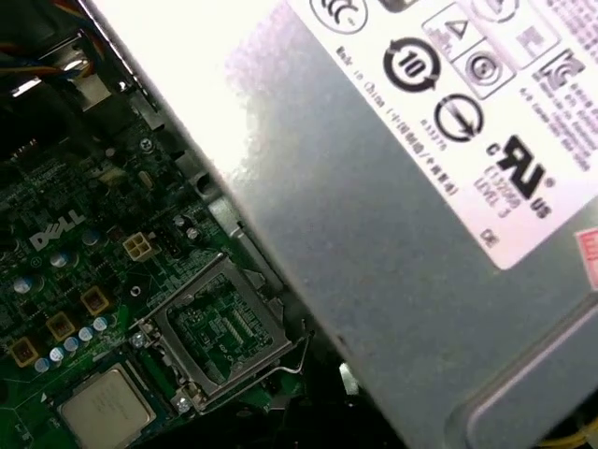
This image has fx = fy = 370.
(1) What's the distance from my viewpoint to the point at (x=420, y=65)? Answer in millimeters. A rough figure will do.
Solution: 43 mm.
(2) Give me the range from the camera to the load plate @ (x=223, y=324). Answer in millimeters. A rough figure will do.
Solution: 175 mm.
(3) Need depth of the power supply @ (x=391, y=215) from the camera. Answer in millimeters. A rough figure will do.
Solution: 41 mm.
